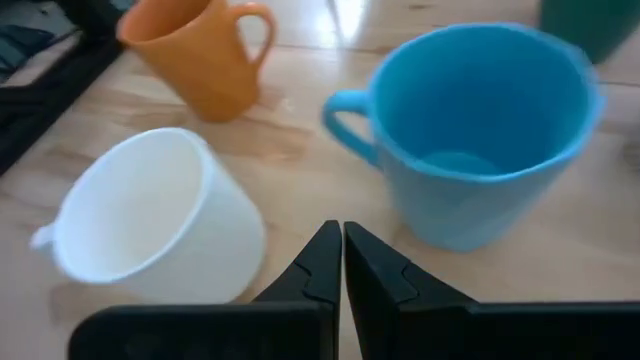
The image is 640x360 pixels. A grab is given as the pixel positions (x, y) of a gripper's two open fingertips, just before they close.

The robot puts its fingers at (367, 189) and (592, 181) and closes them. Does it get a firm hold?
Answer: Yes

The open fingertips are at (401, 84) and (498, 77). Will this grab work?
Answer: No

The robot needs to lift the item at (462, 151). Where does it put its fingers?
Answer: [[357, 142], [551, 219]]

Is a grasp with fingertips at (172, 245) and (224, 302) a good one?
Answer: Yes

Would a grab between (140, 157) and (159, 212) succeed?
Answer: Yes

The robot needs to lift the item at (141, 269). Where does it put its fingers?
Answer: [[178, 306], [218, 152]]

